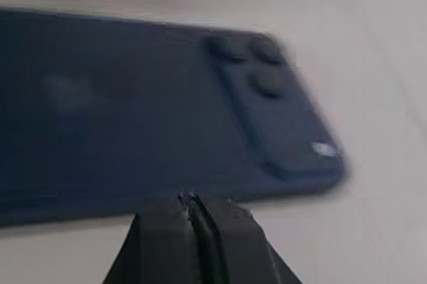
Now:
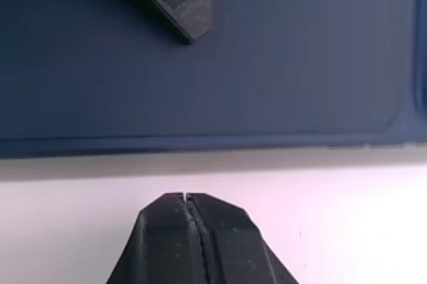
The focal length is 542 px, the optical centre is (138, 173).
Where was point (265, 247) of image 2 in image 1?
on the gripper
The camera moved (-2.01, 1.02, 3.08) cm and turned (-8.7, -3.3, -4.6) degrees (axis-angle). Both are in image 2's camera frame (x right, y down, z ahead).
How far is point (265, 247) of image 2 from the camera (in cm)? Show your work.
In image 1: it moves with the camera, so can't triangulate
Estimated depth ≈ 7.4 cm
